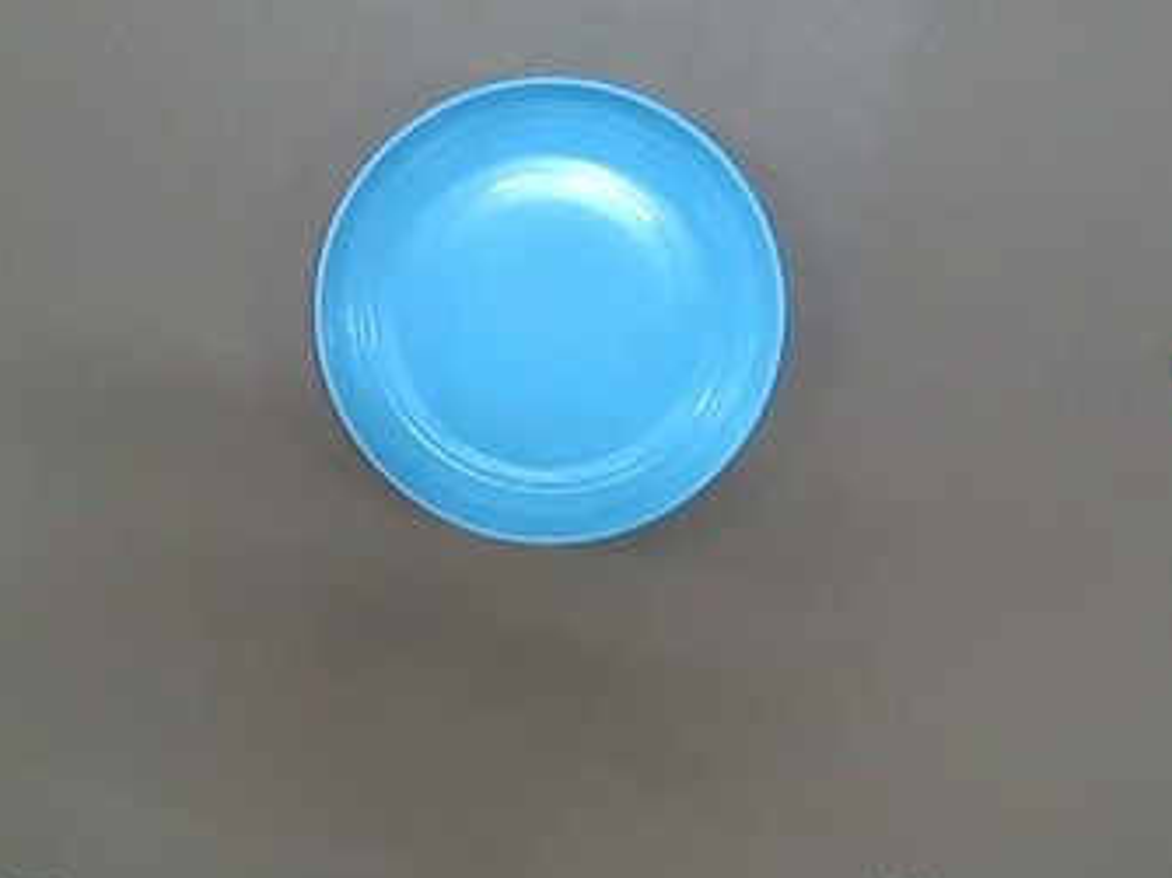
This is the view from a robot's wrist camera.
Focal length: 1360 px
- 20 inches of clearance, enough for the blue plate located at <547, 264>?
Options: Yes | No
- Yes
